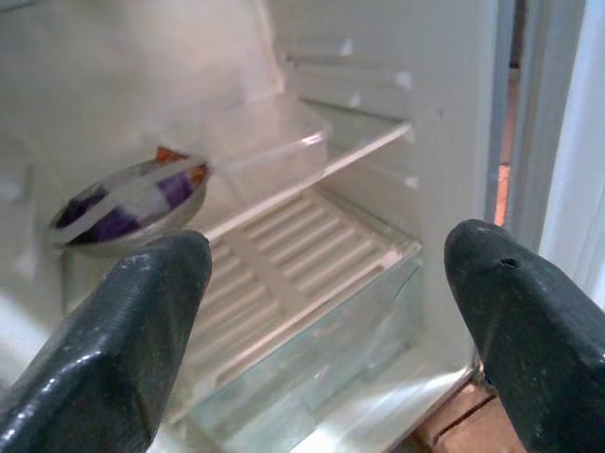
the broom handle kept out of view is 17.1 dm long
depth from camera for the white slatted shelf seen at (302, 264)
Depth: 50.8 cm.

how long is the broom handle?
17.1 dm

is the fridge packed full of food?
no, it's mostly empty

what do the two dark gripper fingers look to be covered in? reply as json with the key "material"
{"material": "black rubber or plastic"}

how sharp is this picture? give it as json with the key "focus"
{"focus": "soft and a bit blurry"}

